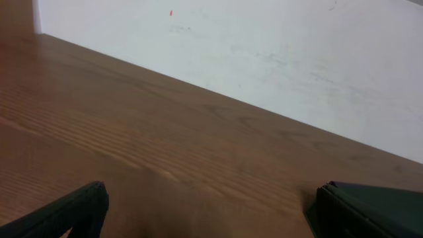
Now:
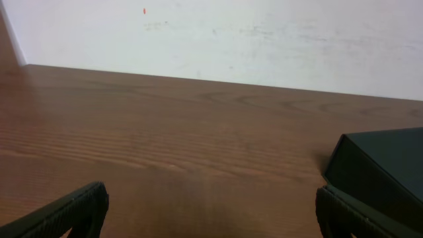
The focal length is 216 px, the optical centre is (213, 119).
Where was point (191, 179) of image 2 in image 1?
[183, 190]
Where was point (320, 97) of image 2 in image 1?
[315, 134]
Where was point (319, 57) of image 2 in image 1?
[323, 96]
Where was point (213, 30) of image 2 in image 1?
[232, 47]
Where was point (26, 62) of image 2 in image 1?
[42, 31]
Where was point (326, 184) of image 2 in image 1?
[306, 222]
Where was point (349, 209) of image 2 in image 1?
on the gripper
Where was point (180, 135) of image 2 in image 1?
[180, 143]
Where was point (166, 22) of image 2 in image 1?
[189, 29]
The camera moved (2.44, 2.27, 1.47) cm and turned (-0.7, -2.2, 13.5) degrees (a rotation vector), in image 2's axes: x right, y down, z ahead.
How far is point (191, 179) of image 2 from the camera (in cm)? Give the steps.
Same point in image 1: (183, 190)
Lens distortion: small
Corrected for the turn = (183, 190) rotated by (0.7, 2.2, -13.5) degrees = (208, 191)
Disparity in x = 208 - 191 = 17 px
Pixels from centre = 208 - 213 = -5 px
Depth = (focal length · move right - pixels from centre · move ahead) / disparity = (216 · 2.44 - (-5) · 1.47) / 17 = (527.04 - (-7.35)) / 17 = 534.39 / 17 = 31.4 cm
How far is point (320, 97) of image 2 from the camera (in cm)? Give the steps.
Same point in image 1: (315, 134)
Lens distortion: small
Corrected for the turn = (315, 134) rotated by (0.7, 2.2, -13.5) degrees = (326, 106)
Disparity in y = 106 - 97 = 9 px, too small to triangulate
Depth by eye ≈ 57.8 cm
